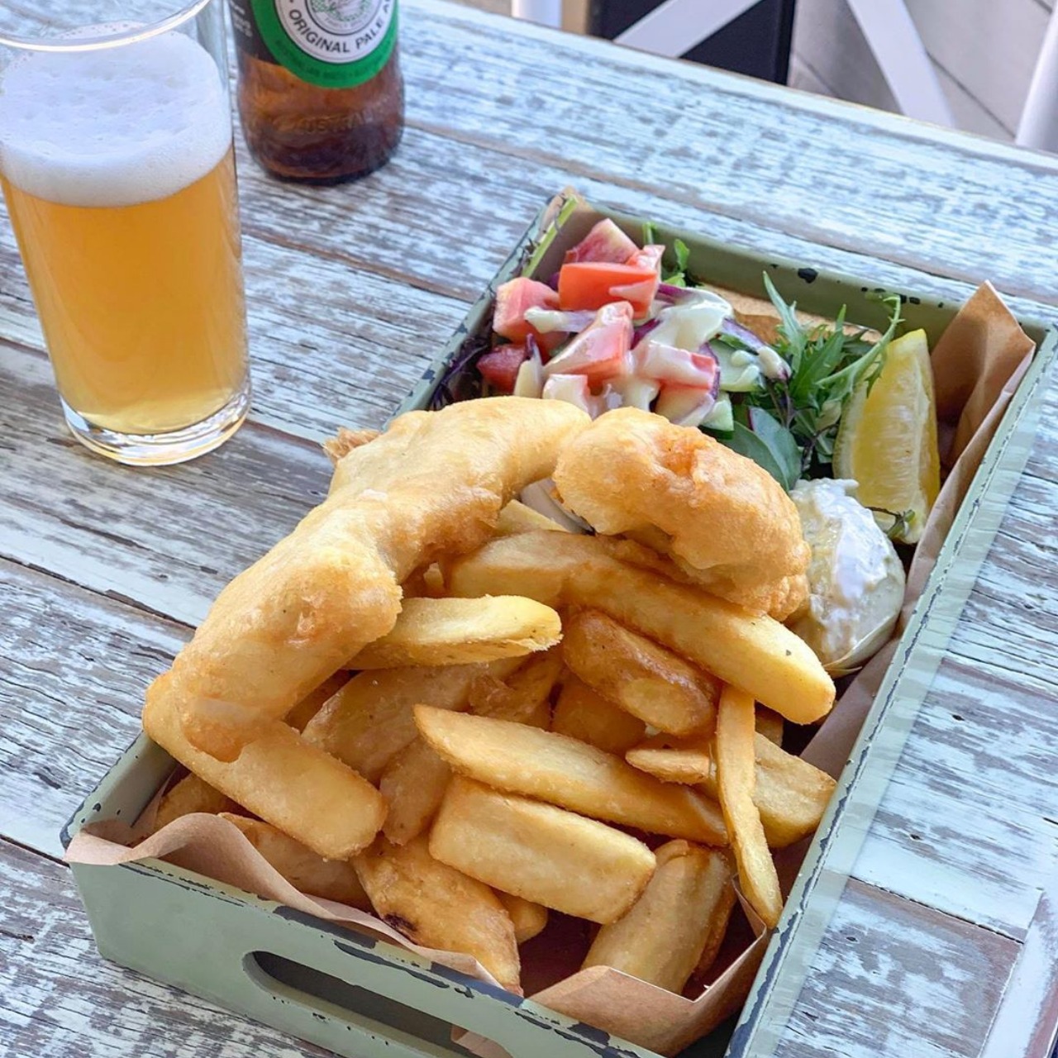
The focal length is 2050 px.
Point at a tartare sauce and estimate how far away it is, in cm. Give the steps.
Position in the image: (845, 575)
Edges: (833, 480), (858, 664)
Size in pixels = √((858 − 833)² + (664 − 480)²) = 186 px
Actual size ≈ 5.8 cm
Depth = focal length × actual size / size in pixels = 2050 × 5.8 / 186 = 63.9 cm
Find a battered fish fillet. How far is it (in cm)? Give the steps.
Position in the image: (357, 562)
Edges: (182, 721), (537, 400)
Size in pixels = √((537 − 182)² + (721 − 400)²) = 479 px
Actual size ≈ 12.7 cm
Depth = focal length × actual size / size in pixels = 2050 × 12.7 / 479 = 54.4 cm
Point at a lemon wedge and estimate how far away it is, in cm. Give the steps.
Position in the image: (893, 438)
Edges: (895, 536), (898, 339)
Size in pixels = √((898 − 895)² + (536 − 339)²) = 197 px
Actual size ≈ 6.6 cm
Depth = focal length × actual size / size in pixels = 2050 × 6.6 / 197 = 68.7 cm
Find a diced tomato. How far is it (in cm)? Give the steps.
Position in the image: (611, 283)
Edges: (559, 289), (660, 278)
Size in pixels = √((660 − 559)² + (289 − 278)²) = 102 px
Actual size ≈ 3.5 cm
Depth = focal length × actual size / size in pixels = 2050 × 3.5 / 102 = 70.3 cm
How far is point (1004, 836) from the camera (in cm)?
63.7
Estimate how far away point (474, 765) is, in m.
0.536
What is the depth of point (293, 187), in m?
0.870
